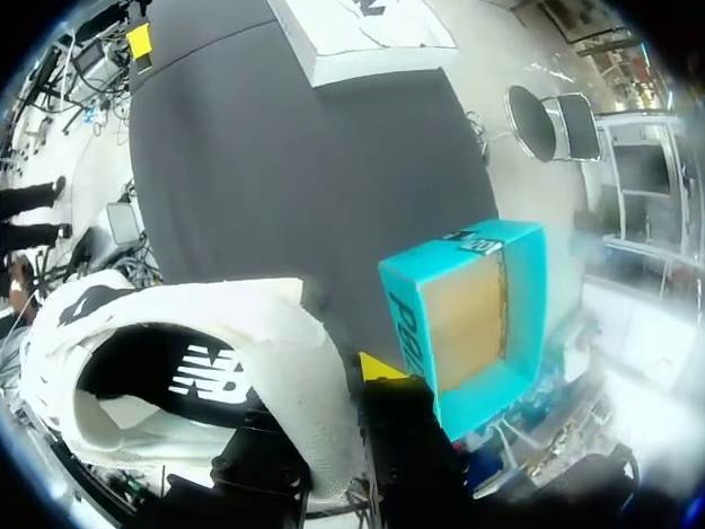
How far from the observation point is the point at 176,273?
36.0 cm

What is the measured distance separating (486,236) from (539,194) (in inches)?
67.40

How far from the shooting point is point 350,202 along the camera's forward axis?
402 mm

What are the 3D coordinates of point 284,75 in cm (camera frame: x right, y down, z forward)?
(-12.4, -35.9, 33.2)

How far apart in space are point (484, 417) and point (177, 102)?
3.110ft

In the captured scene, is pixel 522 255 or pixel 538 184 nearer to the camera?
pixel 522 255

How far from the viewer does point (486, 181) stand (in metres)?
0.445

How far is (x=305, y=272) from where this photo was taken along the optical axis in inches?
16.10

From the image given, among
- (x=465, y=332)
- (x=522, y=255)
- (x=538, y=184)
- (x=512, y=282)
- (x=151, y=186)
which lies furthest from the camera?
(x=538, y=184)

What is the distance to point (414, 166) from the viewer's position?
41.1 cm

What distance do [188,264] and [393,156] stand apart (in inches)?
16.71

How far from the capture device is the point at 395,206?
41.8 centimetres

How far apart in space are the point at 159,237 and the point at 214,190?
5.86 inches

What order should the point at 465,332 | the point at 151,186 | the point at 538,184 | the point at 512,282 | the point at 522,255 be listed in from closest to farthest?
the point at 151,186, the point at 522,255, the point at 512,282, the point at 465,332, the point at 538,184

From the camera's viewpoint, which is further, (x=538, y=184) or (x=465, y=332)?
(x=538, y=184)

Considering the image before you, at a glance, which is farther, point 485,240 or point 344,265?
point 344,265

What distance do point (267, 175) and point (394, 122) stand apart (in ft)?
0.828

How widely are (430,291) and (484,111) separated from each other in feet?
3.654

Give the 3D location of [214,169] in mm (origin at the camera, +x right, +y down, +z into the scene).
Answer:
(-240, -168, 345)

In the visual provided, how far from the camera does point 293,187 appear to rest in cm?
37.9

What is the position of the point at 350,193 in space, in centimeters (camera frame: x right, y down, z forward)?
(-0.4, -12.2, 39.9)

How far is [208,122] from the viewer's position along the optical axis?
12.71 inches

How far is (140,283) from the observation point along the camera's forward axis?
32.94 inches
